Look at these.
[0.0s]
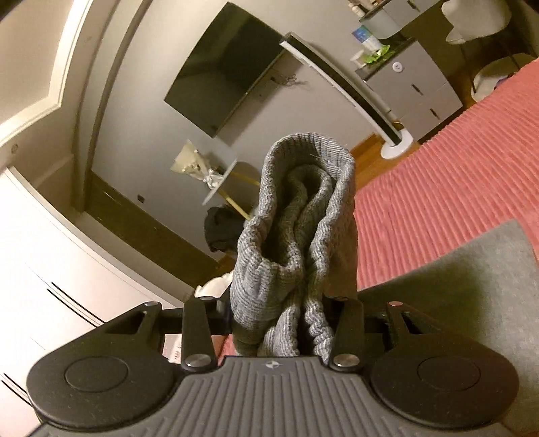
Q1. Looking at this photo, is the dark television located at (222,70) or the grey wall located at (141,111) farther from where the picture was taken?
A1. The grey wall

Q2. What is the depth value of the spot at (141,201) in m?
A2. About 2.63 m

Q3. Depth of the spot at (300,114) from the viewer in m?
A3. About 1.69 m

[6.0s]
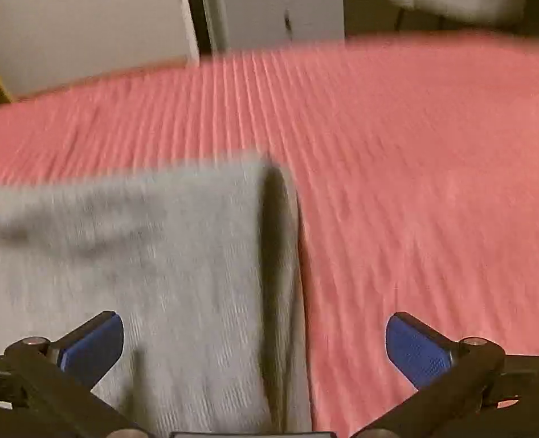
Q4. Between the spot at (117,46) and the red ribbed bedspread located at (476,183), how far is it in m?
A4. About 1.73 m

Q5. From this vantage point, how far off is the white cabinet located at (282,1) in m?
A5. About 1.27 m

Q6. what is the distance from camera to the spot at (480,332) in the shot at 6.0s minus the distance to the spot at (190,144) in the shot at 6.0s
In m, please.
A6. About -0.19 m

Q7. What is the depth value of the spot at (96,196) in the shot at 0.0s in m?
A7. About 2.68 m

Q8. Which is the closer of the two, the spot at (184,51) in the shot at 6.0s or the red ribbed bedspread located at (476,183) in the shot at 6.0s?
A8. The red ribbed bedspread located at (476,183) in the shot at 6.0s

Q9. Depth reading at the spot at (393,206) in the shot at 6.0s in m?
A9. About 0.34 m

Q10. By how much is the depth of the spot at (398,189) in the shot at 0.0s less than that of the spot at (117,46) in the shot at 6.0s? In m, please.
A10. 1.18 m

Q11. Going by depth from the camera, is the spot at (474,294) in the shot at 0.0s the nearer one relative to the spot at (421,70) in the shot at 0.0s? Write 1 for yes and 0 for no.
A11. 1

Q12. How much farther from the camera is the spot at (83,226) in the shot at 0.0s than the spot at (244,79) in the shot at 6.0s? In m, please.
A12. 2.27 m

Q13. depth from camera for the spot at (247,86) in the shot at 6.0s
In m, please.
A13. About 0.53 m

